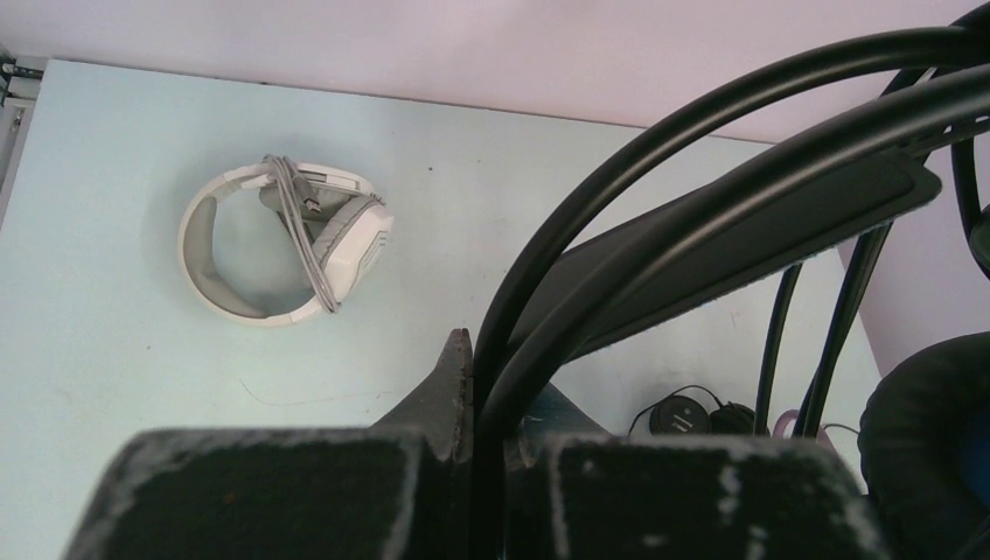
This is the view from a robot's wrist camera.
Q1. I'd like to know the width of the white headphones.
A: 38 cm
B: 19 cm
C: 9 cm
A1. B

